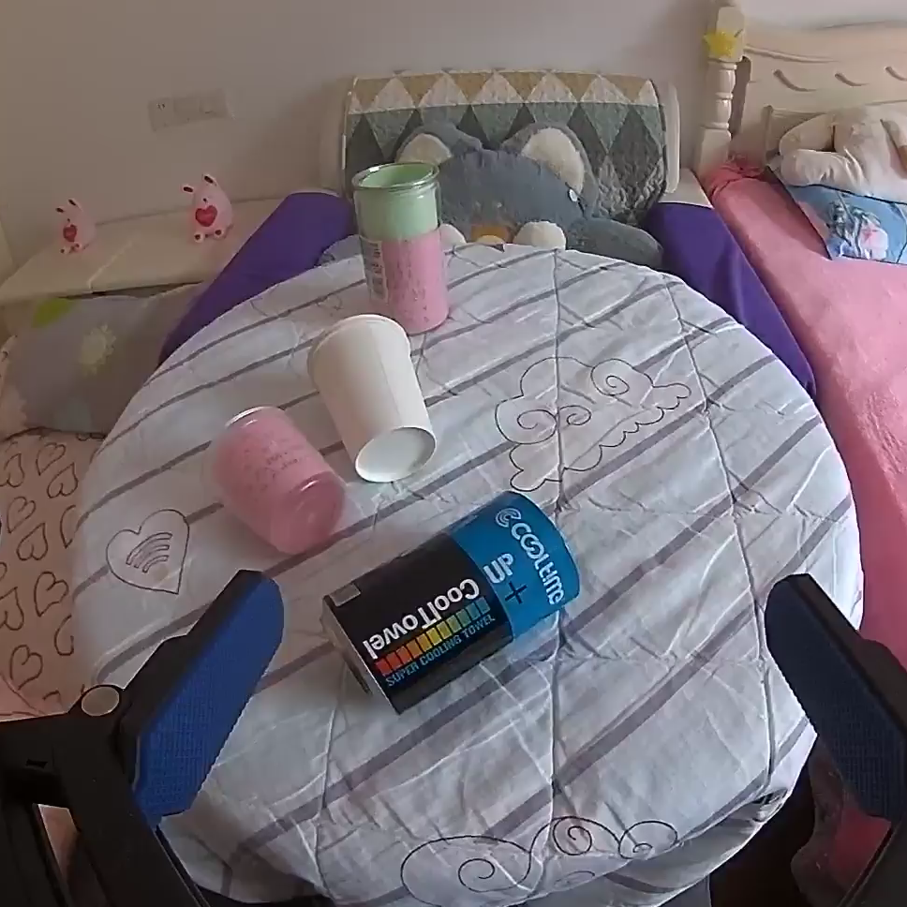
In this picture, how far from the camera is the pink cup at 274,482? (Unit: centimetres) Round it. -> 29 centimetres
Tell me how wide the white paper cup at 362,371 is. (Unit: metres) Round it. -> 0.06 metres
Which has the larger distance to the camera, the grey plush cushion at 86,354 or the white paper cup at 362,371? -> the grey plush cushion
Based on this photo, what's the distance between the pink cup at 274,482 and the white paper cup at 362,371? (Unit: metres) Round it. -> 0.10 metres
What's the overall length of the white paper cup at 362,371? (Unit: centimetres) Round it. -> 11 centimetres
